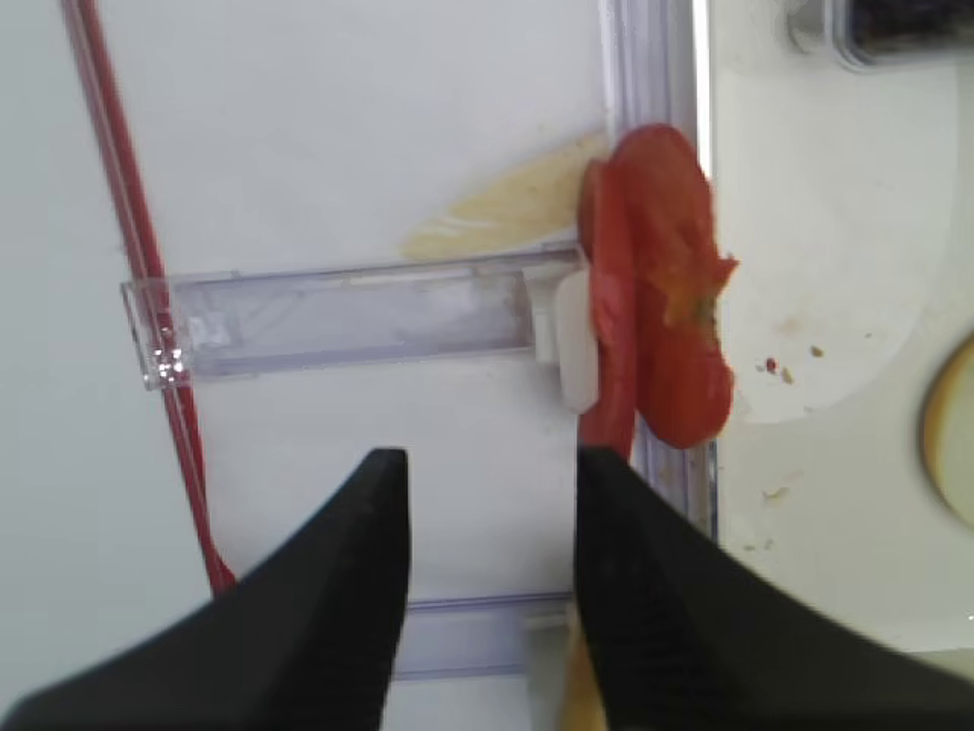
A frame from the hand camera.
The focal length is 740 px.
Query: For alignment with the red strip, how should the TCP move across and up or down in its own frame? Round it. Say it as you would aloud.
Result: left by twelve centimetres, up by seven centimetres
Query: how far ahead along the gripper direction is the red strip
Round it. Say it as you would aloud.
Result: fifteen centimetres
